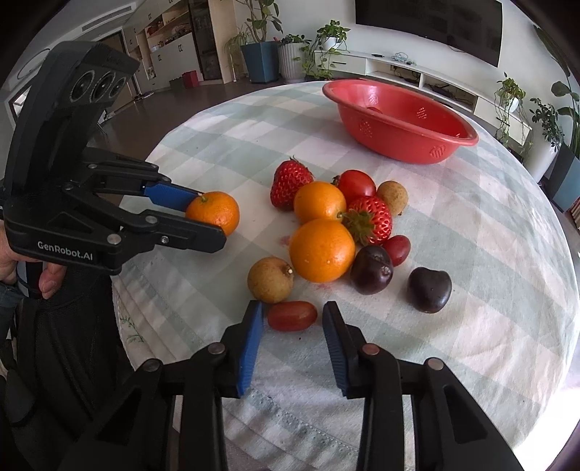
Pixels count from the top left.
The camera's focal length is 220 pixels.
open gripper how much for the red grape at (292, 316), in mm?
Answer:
approx. 17 mm
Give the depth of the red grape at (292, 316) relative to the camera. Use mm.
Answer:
approx. 114 mm
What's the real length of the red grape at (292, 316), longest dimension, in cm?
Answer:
approx. 3 cm
